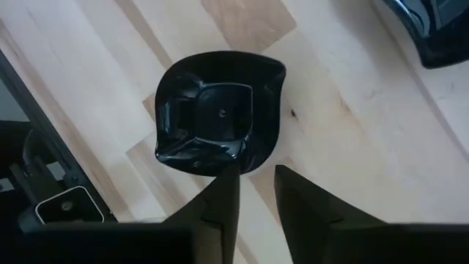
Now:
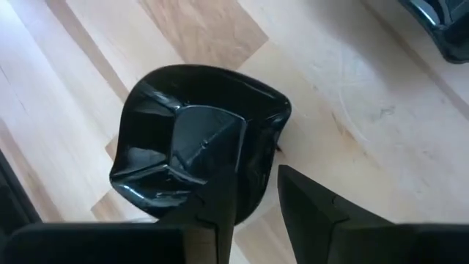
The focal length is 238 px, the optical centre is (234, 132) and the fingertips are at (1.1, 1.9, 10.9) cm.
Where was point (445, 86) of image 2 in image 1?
[418, 81]
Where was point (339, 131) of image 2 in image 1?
[341, 105]
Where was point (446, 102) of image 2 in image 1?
[417, 92]
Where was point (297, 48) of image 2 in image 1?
[318, 37]
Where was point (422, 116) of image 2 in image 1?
[400, 100]
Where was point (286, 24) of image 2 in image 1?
[312, 17]
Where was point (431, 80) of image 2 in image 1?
[410, 75]
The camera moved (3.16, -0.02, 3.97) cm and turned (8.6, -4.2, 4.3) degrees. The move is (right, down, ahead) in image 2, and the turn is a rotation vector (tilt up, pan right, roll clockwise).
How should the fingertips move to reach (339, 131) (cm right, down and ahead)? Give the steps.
Match in image 1: (341, 105)
Lens distortion: small
With the camera's turn undone = (341, 105) rotated by (-8.6, 4.2, -4.3) degrees = (361, 132)
Disparity in x = 361 - 339 = 22 px
Pixels from centre = 361 - 234 = 127 px
Depth = (focal length * move right - pixels from centre * move ahead) / disparity = (238 * 3.16 - 127 * 3.97) / 22 = (752.08 - 504.19) / 22 = 247.89 / 22 = 11.3 cm
Right of the camera = (x - centre x) * depth / focal length = (339 - 234) * 11.3 / 238 = 5.0 cm
Down from the camera = (y - centre y) * depth / focal length = (131 - 132) * 11.3 / 238 = 0.0 cm
From the fingertips = (right, down, depth) - fingertips = (5.0, 0.0, 11.3) - (1.1, 1.9, 10.9) = (3.9, -1.9, 0.4) cm
Between the fingers? maybe
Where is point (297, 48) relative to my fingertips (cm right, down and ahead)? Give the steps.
Match in image 1: (318, 37)
Lens distortion: small
With the camera's turn undone = (318, 37) rotated by (-8.6, 4.2, -4.3) degrees = (328, 68)
Disparity in x = 328 - 297 = 31 px
Pixels from centre = 328 - 234 = 94 px
Depth = (focal length * move right - pixels from centre * move ahead) / disparity = (238 * 3.16 - 94 * 3.97) / 31 = (752.08 - 373.18) / 31 = 378.9 / 31 = 12.2 cm
Right of the camera = (x - centre x) * depth / focal length = (297 - 234) * 12.2 / 238 = 3.2 cm
Down from the camera = (y - centre y) * depth / focal length = (48 - 132) * 12.2 / 238 = -4.3 cm
From the fingertips = (right, down, depth) - fingertips = (3.2, -4.3, 12.2) - (1.1, 1.9, 10.9) = (2.1, -6.2, 1.3) cm
Between the fingers? no
